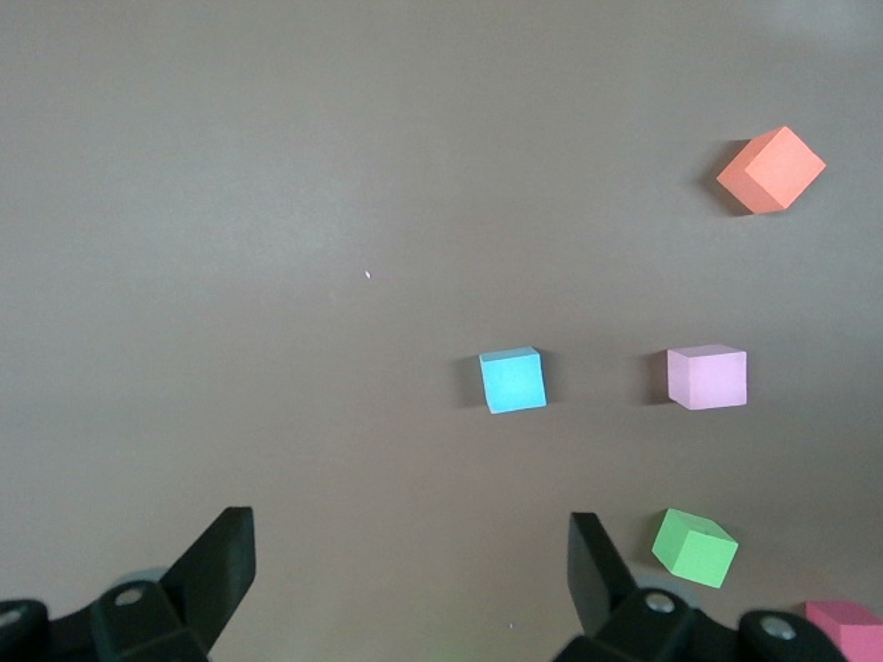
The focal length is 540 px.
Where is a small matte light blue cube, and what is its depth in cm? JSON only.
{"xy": [511, 371], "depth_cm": 57.9}
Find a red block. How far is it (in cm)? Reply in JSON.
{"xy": [767, 175], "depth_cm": 55.1}
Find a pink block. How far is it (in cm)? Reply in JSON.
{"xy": [709, 373], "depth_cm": 57.6}
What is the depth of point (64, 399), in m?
0.648
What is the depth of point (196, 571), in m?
0.116
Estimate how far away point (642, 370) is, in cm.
64.1
